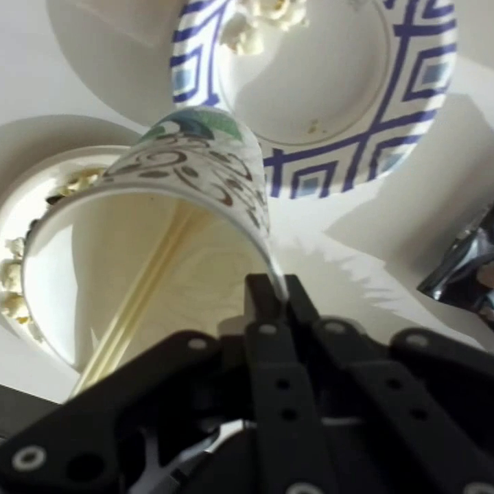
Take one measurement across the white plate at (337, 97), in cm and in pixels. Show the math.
True size ≈ 14.5 cm
Edges: (174, 99), (444, 99)
Size in pixels = 444 - 174 = 270 px
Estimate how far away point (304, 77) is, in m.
0.305
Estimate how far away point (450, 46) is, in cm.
25.6
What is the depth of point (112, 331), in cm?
18.4
